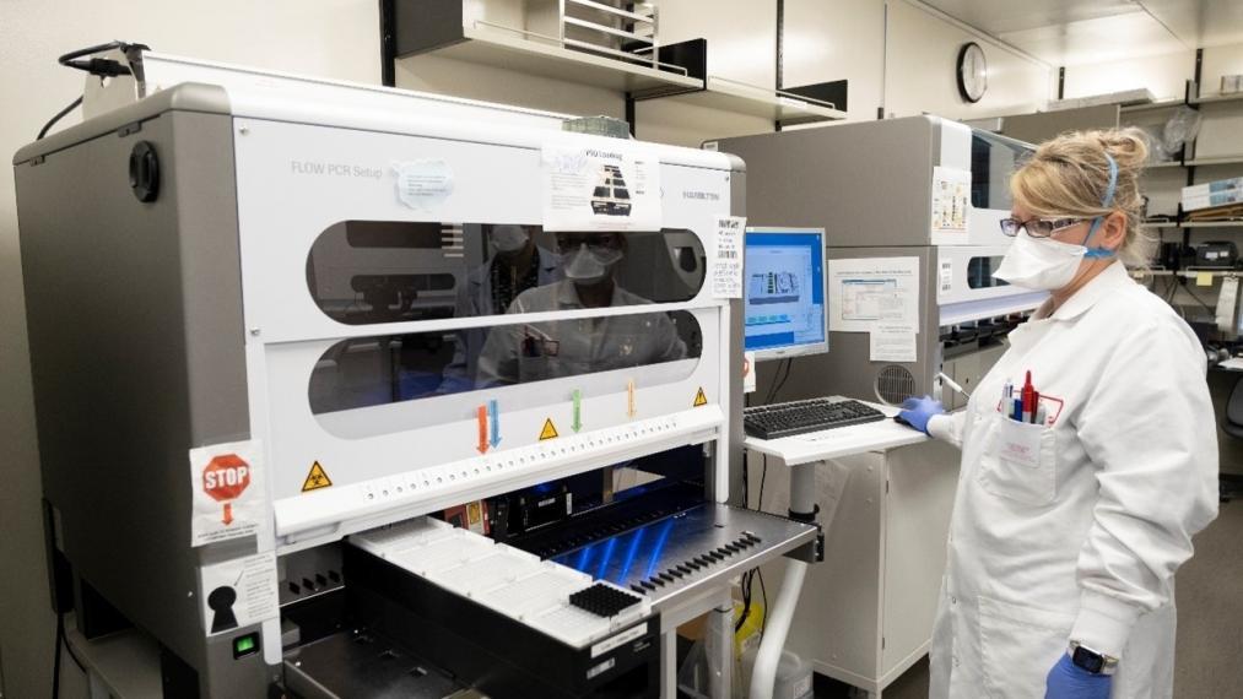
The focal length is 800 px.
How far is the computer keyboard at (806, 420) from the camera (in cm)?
210.2
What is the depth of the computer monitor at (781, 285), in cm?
222.5
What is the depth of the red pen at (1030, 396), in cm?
141.0
